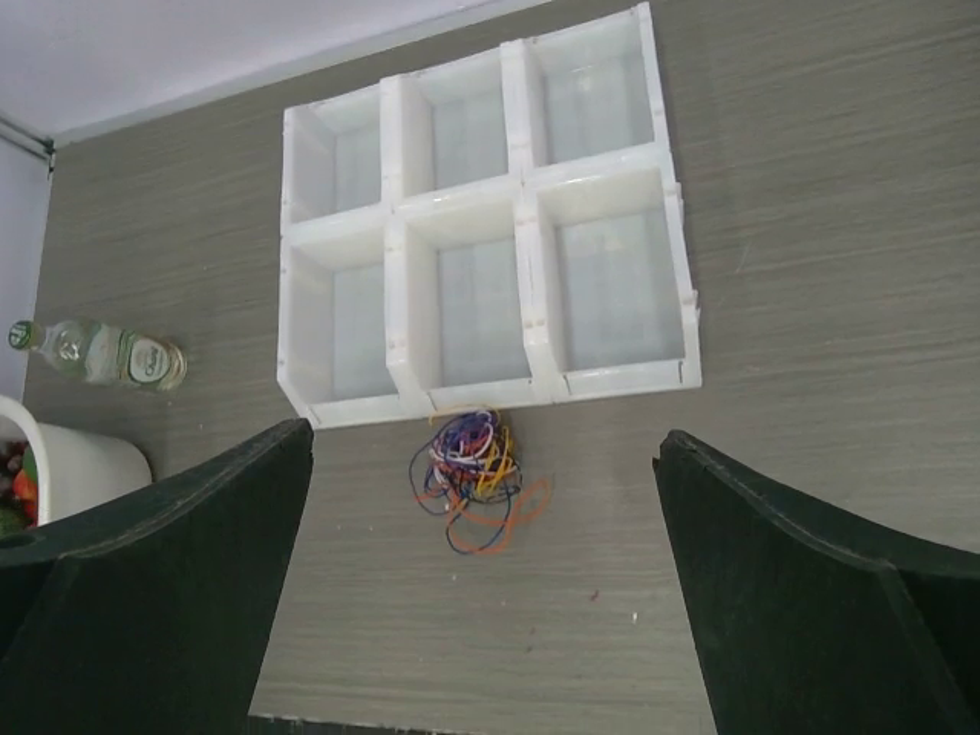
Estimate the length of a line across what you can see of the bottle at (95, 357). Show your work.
True size: about 5.8 cm
Edge pixels: (89, 381), (104, 325)
Apparent size = sqrt((104 - 89)^2 + (381 - 325)^2) = 58 px
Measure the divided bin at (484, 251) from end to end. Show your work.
True size: about 35.8 cm
Edge pixels: (284, 239), (678, 194)
Apparent size = sqrt((678 - 284)^2 + (239 - 194)^2) = 397 px
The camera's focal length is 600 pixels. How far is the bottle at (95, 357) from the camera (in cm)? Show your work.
Depth = focal length * true size / apparent size = 600 * 5.8 / 58 = 60.0 cm
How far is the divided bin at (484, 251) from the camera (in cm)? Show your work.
Depth = focal length * true size / apparent size = 600 * 35.8 / 397 = 54.1 cm
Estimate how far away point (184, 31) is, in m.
0.68
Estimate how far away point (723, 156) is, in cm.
53.3
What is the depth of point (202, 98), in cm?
75.7
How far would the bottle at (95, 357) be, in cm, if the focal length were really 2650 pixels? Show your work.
Depth = focal length * true size / apparent size = 2650 * 5.8 / 58 = 265.0 cm
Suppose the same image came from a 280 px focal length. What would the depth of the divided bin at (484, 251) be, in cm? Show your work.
Depth = focal length * true size / apparent size = 280 * 35.8 / 397 = 25.2 cm
